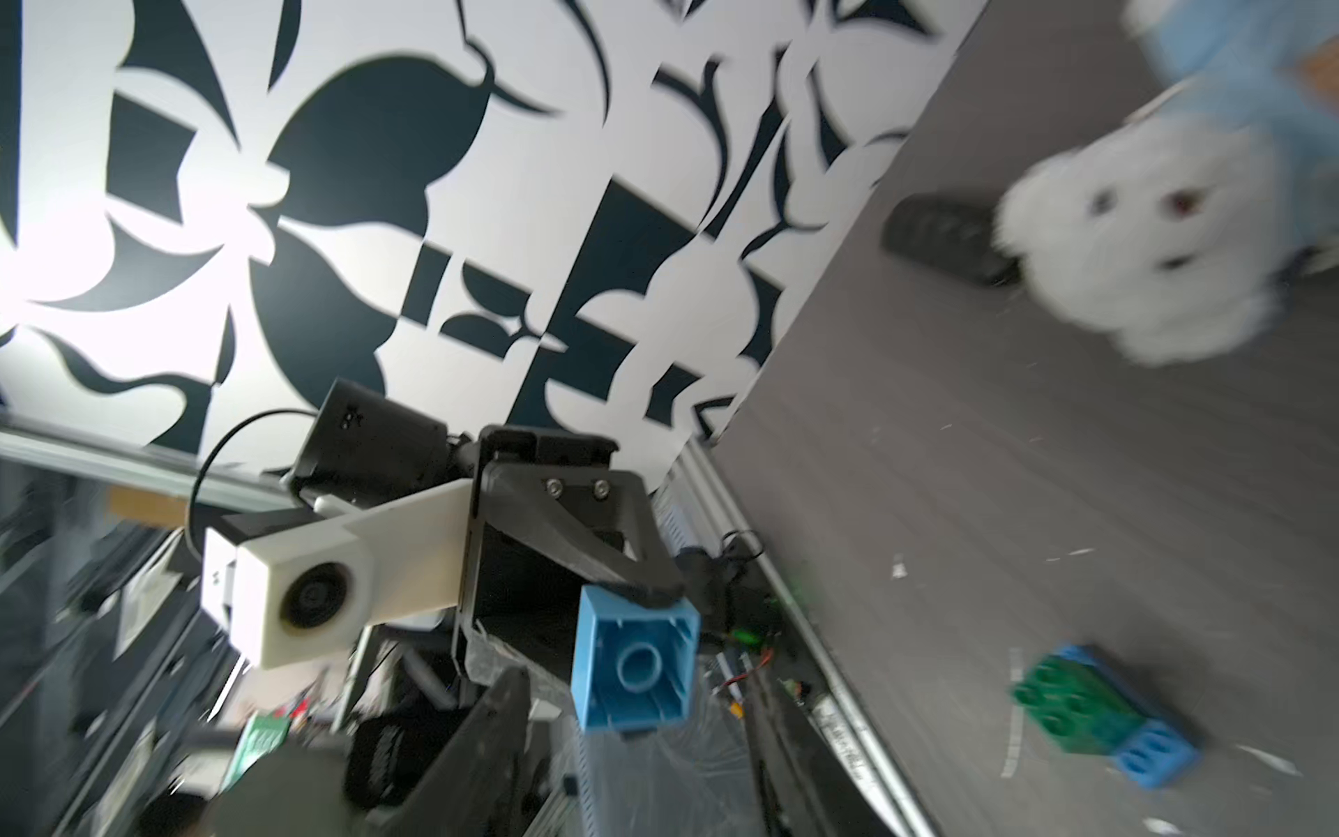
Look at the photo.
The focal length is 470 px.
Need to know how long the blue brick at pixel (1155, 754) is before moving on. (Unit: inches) 1.3
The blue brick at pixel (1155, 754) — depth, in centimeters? 25.0
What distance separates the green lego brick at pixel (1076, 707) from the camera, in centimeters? 24.4
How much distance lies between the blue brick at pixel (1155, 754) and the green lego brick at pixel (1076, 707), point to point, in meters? 0.055
